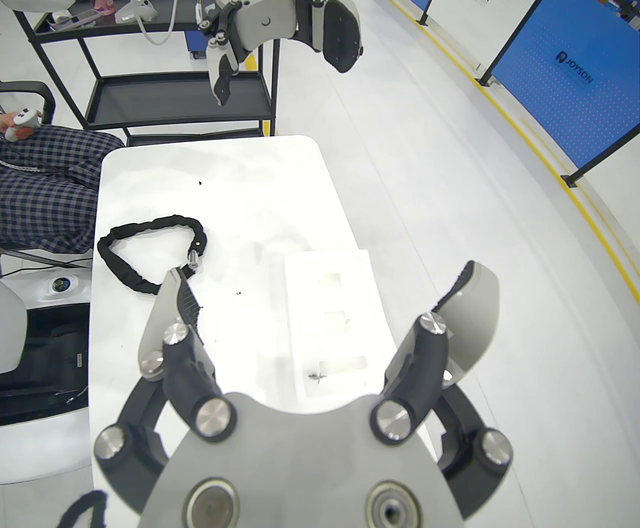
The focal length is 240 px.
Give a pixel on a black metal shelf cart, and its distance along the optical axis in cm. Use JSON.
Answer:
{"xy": [176, 90], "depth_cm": 106.3}

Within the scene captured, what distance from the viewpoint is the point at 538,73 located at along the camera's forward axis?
206.5cm

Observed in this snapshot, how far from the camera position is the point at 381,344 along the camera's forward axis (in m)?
0.479

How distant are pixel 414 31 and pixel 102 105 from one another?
3.615 m

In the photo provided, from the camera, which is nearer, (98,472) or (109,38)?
(98,472)

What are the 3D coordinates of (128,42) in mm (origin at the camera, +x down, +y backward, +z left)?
(-1756, -1803, 1503)

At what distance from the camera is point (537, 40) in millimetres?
1990

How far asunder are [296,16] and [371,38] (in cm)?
317.1

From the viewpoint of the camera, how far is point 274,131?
111.2 centimetres

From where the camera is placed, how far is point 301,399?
44.7 cm

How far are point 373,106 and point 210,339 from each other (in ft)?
6.821

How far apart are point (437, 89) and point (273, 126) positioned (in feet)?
6.761

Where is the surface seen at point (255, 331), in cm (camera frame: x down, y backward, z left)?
(15.6, -48.6, 11.4)

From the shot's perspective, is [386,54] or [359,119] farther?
[386,54]

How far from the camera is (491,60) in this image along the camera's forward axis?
97.05 inches

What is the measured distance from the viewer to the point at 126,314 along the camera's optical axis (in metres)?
0.459

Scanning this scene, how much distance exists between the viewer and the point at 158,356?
0.270 feet

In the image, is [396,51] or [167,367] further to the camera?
[396,51]
